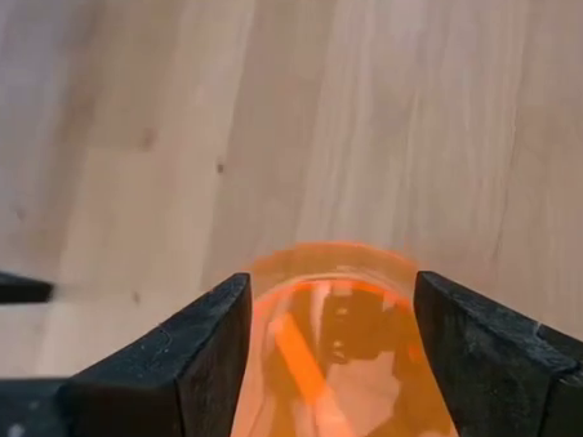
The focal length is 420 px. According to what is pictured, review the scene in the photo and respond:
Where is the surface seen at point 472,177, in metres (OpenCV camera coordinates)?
(0.083, -0.019, 0.188)

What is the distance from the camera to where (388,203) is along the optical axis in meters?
0.20

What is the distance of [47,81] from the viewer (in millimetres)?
268

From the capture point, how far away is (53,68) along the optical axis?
10.57 inches

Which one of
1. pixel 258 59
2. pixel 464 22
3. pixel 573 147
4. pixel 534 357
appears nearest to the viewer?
pixel 534 357

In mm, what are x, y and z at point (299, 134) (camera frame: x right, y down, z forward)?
(4, -43, 215)

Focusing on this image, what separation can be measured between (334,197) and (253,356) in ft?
0.28

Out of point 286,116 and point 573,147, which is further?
point 286,116

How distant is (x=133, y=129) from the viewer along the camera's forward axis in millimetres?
244

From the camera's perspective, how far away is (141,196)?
9.24 inches

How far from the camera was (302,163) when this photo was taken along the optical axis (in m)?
0.21

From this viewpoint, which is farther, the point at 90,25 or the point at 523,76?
the point at 90,25

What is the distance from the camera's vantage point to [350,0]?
8.66 inches

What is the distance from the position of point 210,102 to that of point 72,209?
4.05 inches

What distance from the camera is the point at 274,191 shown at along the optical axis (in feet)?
0.70

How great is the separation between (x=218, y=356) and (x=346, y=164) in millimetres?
146

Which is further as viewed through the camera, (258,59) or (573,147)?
(258,59)

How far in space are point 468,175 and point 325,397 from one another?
4.74 inches

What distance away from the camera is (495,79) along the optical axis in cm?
19.3

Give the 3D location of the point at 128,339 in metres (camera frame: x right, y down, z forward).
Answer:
(-0.086, 0.064, 0.222)

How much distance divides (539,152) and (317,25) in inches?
5.05

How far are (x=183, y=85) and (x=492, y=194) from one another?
0.17 m

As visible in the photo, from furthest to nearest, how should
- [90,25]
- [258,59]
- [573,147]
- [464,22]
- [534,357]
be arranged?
[90,25] > [258,59] > [464,22] > [573,147] > [534,357]
